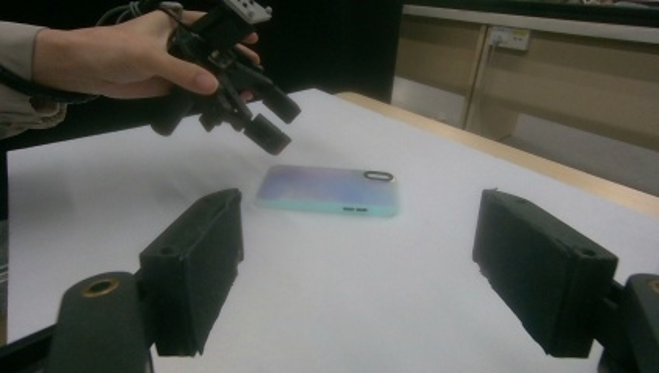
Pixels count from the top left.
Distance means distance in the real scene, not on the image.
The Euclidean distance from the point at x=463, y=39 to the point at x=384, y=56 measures 47 cm.
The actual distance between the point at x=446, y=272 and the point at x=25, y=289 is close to 32 cm.
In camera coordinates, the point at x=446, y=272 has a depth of 27 cm.
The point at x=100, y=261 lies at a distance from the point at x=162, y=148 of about 22 cm.
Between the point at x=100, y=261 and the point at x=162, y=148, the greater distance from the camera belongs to the point at x=162, y=148.
